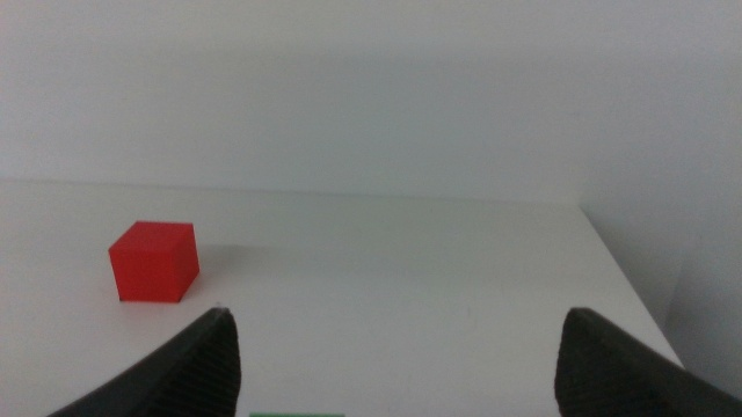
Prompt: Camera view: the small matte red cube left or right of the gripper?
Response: left

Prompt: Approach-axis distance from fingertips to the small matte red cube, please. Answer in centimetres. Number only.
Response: 28.0

